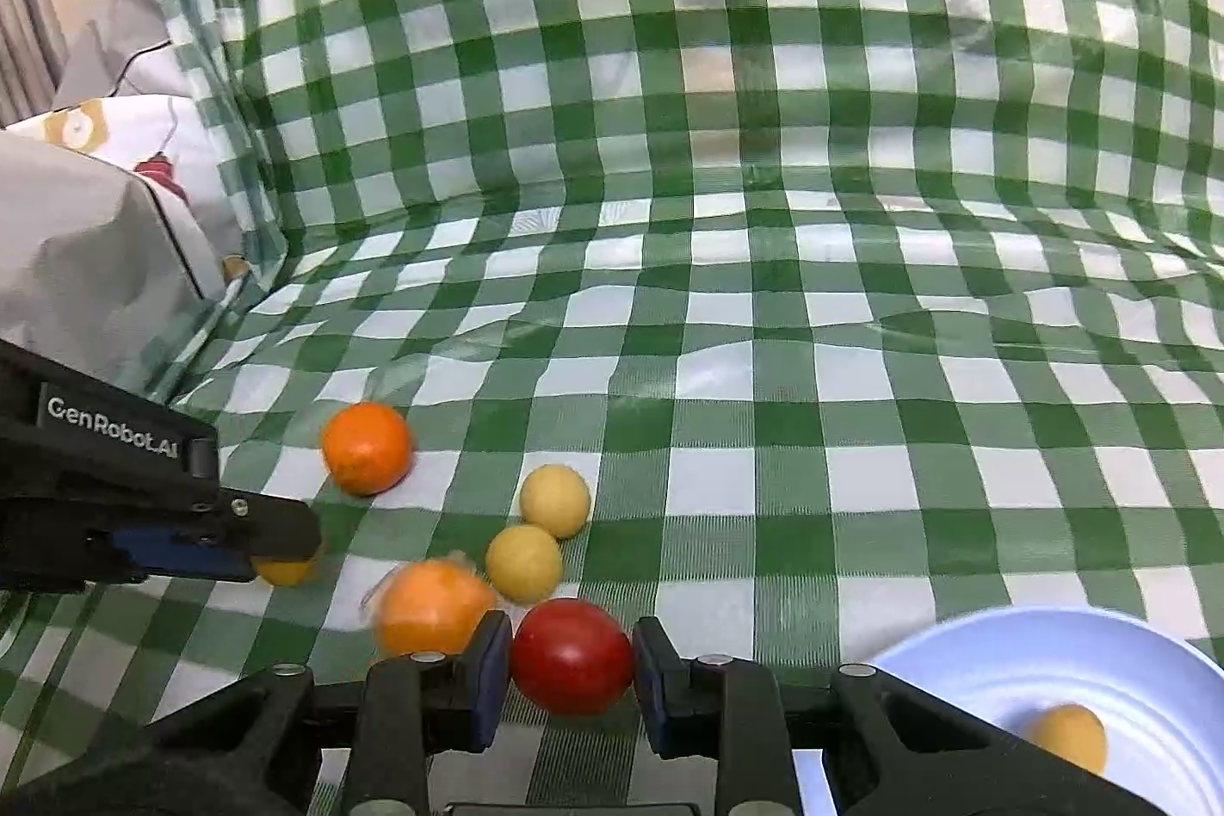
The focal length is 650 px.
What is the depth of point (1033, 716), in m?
0.15
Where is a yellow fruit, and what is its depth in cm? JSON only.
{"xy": [1067, 738], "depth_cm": 12.5}
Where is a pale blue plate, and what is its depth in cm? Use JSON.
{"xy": [1010, 660], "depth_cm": 15.2}
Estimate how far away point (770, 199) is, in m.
0.38
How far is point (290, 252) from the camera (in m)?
0.47
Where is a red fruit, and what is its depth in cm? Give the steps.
Position in the image: (572, 656)
Edge pixels: (572, 598), (572, 716)
Span in the image = 716 - 598 = 118 px
True span ≈ 2.5 cm
Depth = focal length × true span / span in the image = 650 × 2.5 / 118 = 13.8 cm
